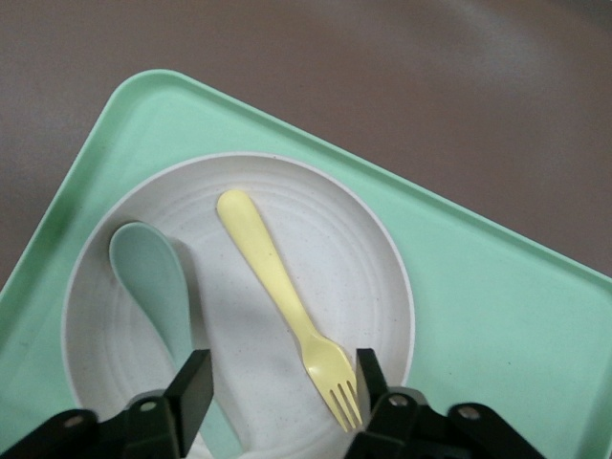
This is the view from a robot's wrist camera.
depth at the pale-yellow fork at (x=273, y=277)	230mm.
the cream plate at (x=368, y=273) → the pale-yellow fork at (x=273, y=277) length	61mm.
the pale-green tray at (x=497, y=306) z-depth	243mm.
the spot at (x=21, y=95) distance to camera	244mm.
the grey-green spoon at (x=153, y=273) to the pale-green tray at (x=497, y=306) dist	219mm.
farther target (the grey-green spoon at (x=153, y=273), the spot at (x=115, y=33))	The spot at (x=115, y=33).
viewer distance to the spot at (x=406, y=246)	245mm.
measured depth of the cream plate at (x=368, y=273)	237mm.
